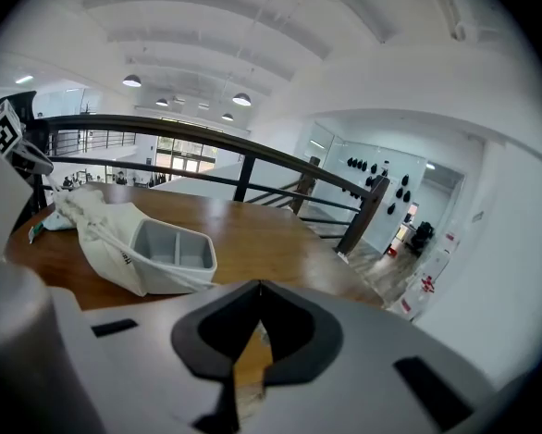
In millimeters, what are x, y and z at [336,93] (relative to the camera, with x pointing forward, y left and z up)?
(1872, -1214, 2193)

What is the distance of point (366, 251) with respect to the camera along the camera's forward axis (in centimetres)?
269.7

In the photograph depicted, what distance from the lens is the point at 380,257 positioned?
8.746 ft

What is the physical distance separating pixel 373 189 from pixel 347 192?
2.505 m

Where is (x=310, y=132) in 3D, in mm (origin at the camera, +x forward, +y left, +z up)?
(3267, -1061, 2194)

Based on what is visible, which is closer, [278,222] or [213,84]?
[278,222]

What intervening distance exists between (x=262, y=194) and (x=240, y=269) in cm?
231.1

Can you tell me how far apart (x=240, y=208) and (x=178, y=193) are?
267 mm

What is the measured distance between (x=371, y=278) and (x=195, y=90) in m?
7.936

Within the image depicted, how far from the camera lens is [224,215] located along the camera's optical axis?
47.4 cm

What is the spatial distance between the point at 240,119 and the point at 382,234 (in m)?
6.970

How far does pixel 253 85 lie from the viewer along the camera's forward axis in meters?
3.713

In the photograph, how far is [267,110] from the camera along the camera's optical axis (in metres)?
4.332

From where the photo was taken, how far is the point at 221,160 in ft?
23.136

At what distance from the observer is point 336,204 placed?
4.011ft

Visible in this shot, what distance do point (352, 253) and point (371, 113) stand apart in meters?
2.342

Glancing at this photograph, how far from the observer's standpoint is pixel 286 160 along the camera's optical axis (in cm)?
76.8

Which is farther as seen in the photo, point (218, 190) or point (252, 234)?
point (218, 190)

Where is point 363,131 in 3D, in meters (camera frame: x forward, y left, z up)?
(3.122, -2.581, 2.305)

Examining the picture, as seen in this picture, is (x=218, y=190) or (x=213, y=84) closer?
(x=218, y=190)

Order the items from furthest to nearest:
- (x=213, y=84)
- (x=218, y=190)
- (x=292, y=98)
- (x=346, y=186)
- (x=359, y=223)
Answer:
(x=213, y=84) > (x=292, y=98) > (x=218, y=190) > (x=359, y=223) > (x=346, y=186)

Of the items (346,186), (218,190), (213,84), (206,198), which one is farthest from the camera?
(213,84)

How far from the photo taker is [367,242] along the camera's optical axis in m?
3.165
